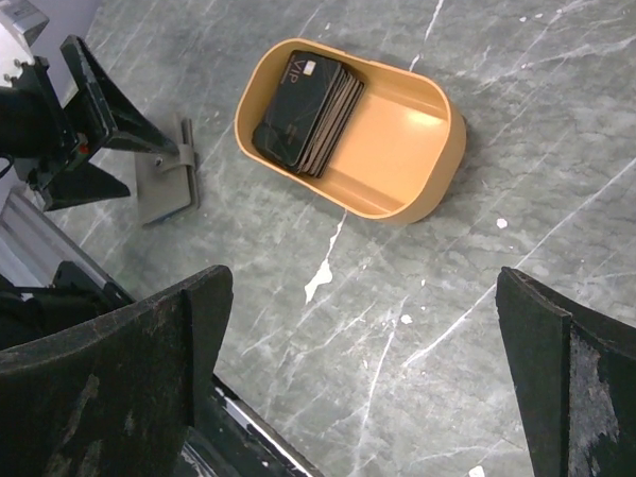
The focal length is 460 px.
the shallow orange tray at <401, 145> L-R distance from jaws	Right: 2.1cm.
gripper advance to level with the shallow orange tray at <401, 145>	18.6cm.
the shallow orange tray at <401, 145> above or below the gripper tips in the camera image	Above.
